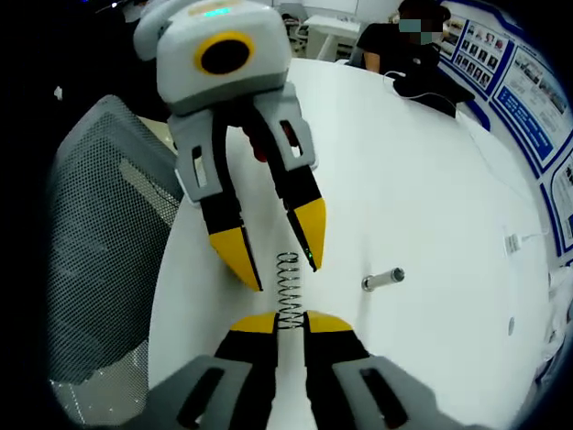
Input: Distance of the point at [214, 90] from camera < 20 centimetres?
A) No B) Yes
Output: B)
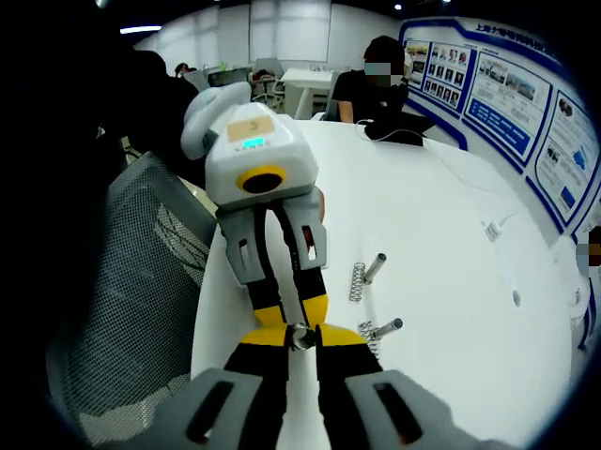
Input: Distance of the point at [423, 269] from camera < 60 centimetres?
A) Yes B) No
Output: A)
